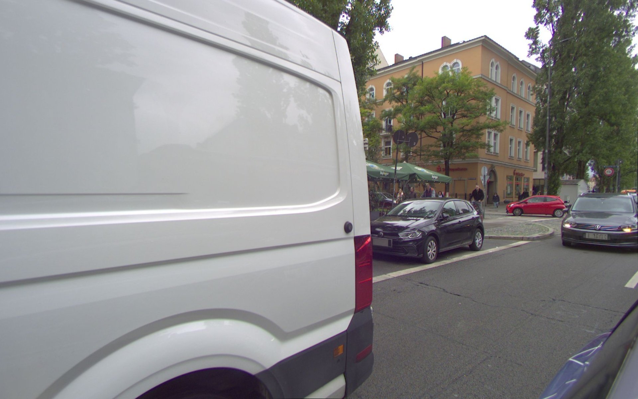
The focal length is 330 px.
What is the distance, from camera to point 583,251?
28.7 ft

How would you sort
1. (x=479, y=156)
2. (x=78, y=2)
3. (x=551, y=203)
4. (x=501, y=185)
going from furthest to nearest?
(x=501, y=185) > (x=479, y=156) > (x=551, y=203) > (x=78, y=2)

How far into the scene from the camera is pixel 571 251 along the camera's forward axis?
8.81 meters

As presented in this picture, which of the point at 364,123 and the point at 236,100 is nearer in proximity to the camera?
the point at 236,100

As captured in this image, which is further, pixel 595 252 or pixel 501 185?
pixel 501 185

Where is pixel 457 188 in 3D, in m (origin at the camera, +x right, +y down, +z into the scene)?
(15.59, -0.77, 35.98)

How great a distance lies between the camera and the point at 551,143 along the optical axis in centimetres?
2974

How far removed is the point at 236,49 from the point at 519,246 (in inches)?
413

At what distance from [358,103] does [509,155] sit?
43.9 metres

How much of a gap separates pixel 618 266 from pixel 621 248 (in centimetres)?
317

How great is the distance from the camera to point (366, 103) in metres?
2.06

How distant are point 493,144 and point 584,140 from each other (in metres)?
7.37

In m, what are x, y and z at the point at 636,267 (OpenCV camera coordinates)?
(6.82, 1.46, 6.99)

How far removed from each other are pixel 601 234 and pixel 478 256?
407 centimetres

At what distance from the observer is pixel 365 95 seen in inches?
72.8

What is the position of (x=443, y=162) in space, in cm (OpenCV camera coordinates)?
(1454, -357, 3727)

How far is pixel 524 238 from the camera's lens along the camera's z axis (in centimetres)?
1131

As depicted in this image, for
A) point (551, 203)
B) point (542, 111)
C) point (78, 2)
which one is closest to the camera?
point (78, 2)

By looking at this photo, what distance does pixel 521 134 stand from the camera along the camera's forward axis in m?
41.5

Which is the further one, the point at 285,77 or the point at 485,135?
the point at 485,135

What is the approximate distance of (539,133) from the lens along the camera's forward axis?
31.2 metres

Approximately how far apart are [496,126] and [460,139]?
17.6 ft

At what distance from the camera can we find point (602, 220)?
30.1ft
